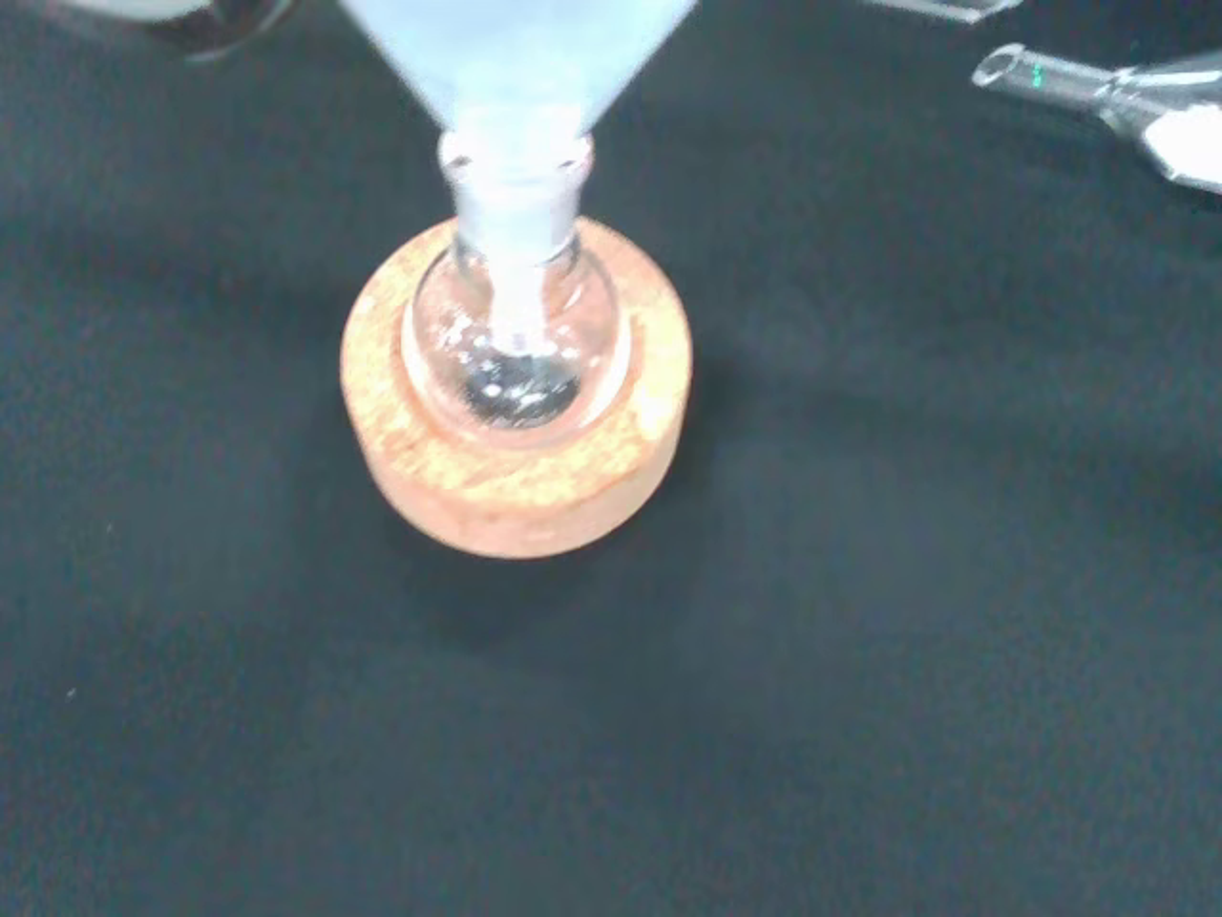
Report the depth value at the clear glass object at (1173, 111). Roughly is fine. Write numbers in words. three hundred twenty-one millimetres
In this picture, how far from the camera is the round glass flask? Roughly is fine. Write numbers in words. two hundred forty-two millimetres
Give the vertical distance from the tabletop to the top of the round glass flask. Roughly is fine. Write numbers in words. ninety-nine millimetres
